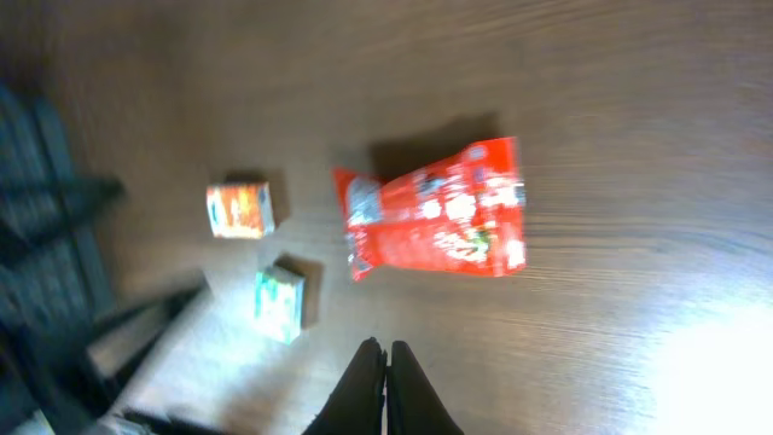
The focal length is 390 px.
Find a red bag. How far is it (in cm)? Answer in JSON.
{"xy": [436, 221], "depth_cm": 30.7}
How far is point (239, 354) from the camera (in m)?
0.524
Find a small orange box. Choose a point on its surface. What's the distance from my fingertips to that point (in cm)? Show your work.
Where the fingertips would meet: at (382, 360), depth ≈ 9.5 cm
Small orange box: at (239, 210), depth ≈ 42.4 cm
Forward = object depth − fingertip depth = 42.4 − 9.5 = 32.9 cm
Right of the fingertips ≈ -15.5 cm
Down from the fingertips ≈ -4.1 cm
Straight-line distance = √(forward² + right² + down²) = √(32.9² + (-15.5)² + (-4.1)²) = 36.6 cm
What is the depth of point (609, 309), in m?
0.315
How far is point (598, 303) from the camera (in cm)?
31.8
